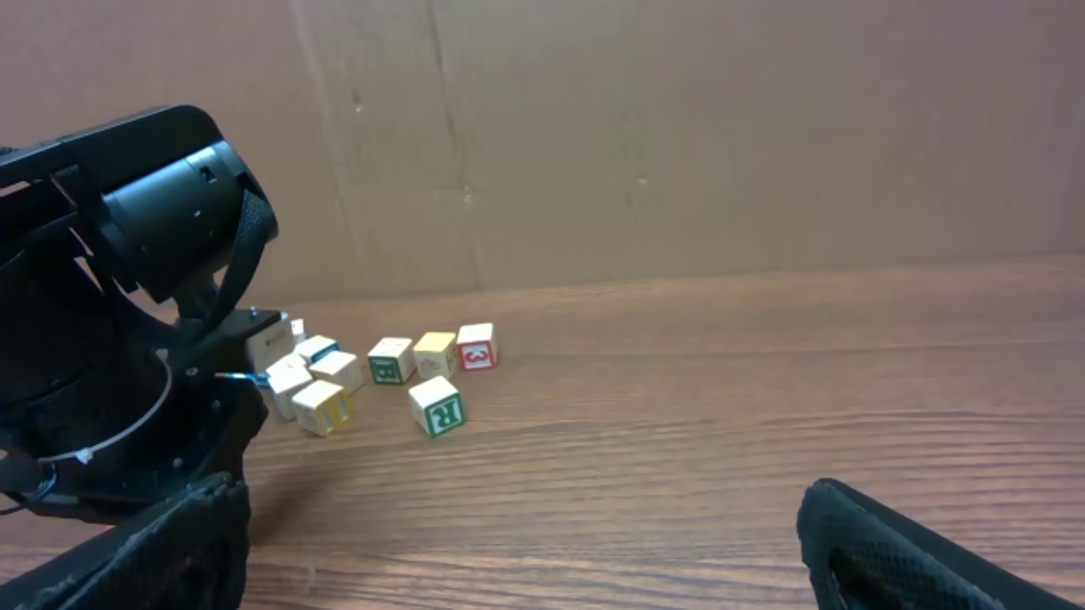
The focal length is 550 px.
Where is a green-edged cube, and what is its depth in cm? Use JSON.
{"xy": [439, 407], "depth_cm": 40.7}
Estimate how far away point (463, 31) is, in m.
0.533
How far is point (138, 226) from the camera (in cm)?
21.1
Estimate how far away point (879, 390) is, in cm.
39.4
